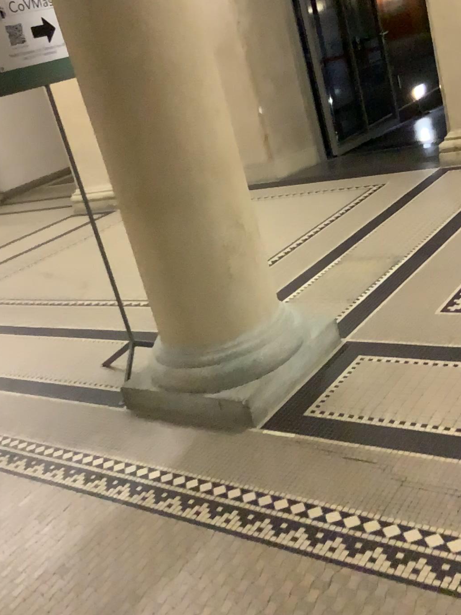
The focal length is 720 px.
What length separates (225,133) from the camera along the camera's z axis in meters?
2.77

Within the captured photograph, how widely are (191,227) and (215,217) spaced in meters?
0.10

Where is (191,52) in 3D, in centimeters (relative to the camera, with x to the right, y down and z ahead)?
(-14, -94, 260)

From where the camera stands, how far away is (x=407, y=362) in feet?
9.55

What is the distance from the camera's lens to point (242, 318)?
114 inches

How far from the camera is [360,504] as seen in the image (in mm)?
2188

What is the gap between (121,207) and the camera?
2803 mm

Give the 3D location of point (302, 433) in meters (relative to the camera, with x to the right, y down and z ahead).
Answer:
(0.26, 0.46, 2.65)

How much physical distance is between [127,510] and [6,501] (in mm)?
566

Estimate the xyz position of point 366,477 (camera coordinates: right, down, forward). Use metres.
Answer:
(0.43, 0.53, 2.30)

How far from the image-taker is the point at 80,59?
2.59 meters

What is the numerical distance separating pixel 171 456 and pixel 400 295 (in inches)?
58.4

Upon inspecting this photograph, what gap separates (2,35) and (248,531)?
219 centimetres

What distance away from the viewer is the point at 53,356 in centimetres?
410

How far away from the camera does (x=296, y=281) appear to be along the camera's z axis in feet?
13.6

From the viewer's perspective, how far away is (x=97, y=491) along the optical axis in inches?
104

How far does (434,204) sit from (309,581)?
11.5ft

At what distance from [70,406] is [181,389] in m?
0.73
